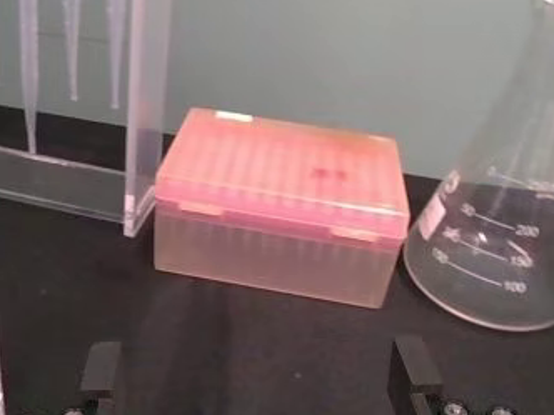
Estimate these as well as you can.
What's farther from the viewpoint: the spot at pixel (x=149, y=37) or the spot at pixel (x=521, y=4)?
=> spot at pixel (x=521, y=4)
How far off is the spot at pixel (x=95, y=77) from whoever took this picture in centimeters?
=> 73.4
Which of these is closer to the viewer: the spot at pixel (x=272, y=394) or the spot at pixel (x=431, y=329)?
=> spot at pixel (x=272, y=394)
